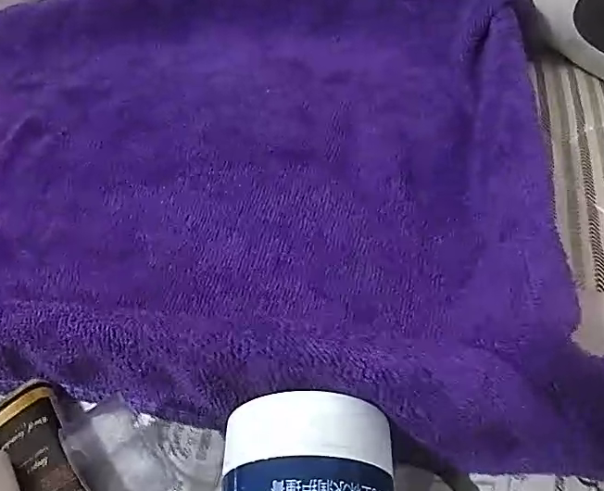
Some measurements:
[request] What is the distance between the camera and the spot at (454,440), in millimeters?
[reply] Roughly 111 mm.
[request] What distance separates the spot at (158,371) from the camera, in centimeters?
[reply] Maybe 12.2 cm.
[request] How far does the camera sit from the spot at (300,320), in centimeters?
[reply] Depth: 15.4 cm.
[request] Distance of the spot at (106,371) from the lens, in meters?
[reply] It's 0.128 m away.
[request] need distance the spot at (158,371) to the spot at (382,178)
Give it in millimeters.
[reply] It's about 104 mm.
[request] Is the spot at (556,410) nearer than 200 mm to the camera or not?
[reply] Yes
